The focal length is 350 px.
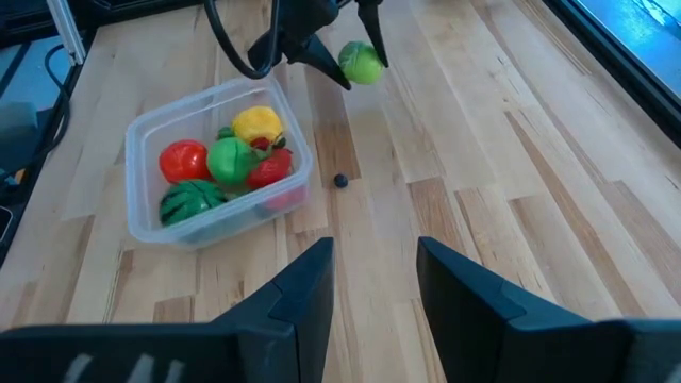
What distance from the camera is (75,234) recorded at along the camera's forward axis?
0.390m

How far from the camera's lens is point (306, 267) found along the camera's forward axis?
0.083 m

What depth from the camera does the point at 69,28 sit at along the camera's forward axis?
0.588 metres

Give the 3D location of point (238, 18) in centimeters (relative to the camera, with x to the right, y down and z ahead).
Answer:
(-19.1, -31.1, 61.0)

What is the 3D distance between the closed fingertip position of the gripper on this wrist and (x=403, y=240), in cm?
23.6

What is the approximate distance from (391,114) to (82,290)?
0.391 meters

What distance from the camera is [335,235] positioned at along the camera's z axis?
351 millimetres

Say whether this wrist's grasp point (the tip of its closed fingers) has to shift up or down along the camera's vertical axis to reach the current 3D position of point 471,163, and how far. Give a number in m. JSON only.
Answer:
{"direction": "up", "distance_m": 0.052}

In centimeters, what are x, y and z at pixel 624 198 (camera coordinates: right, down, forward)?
(27.4, 0.4, 33.8)

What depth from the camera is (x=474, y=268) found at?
82mm

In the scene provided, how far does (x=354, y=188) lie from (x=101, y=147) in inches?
14.04

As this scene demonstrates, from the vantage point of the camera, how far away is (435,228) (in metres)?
0.343

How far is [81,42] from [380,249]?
0.658 m

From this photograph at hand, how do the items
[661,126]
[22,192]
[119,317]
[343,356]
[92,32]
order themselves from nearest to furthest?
1. [343,356]
2. [119,317]
3. [661,126]
4. [22,192]
5. [92,32]

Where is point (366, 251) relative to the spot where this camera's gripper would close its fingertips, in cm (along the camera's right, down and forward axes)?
(0.9, 3.8, 22.9)

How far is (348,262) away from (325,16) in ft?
0.782

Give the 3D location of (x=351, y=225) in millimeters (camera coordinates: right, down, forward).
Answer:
(5, 32, 355)

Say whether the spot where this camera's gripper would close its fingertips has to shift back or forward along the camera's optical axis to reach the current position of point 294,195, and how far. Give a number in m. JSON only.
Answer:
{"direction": "forward", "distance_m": 0.228}

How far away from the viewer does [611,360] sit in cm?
3.7

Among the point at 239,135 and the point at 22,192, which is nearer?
the point at 239,135

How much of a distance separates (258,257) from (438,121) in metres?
0.260

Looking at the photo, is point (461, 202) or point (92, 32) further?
point (92, 32)

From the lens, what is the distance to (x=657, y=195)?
1.100ft

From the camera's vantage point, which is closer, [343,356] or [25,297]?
[343,356]

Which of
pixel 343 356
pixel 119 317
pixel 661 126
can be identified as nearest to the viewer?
pixel 343 356

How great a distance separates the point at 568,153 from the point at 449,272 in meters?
0.369

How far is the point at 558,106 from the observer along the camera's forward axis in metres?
0.409
